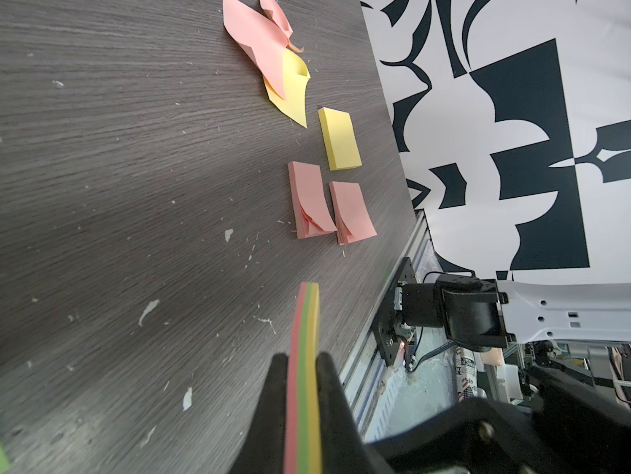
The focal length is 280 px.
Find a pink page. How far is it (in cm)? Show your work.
Position in the image: (354, 226)
Edges: (349, 182), (357, 240)
Size in the image = √((357 − 349)² + (240 − 182)²) = 59 px
Actual size ≈ 7.8 cm
Depth = focal length × actual size ÷ size in the image = 280 × 7.8 ÷ 59 = 37.0 cm
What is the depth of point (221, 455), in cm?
18.9
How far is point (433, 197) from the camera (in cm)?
70.1
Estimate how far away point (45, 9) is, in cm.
14.9
